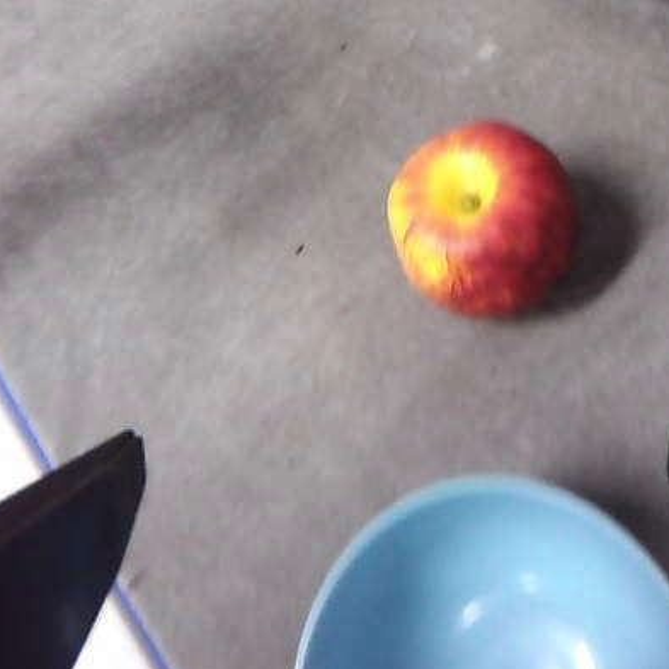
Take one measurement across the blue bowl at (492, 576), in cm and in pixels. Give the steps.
Real size ≈ 10.1 cm
Edges: (327, 577), (664, 577)
Size in pixels = 664 - 327 = 337 px
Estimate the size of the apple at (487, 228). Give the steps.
Real size ≈ 7.4 cm
Edges: (454, 130), (515, 312)
Size in pixels = √((515 - 454)² + (312 - 130)²) = 192 px
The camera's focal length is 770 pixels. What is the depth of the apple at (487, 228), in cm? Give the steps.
Depth = focal length · real size / size in pixels = 770 · 7.4 / 192 = 29.7 cm
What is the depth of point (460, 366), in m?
0.319
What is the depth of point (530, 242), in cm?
27.4
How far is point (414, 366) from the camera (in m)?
0.326
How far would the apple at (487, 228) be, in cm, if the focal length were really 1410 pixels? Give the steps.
Depth = focal length · real size / size in pixels = 1410 · 7.4 / 192 = 54.3 cm
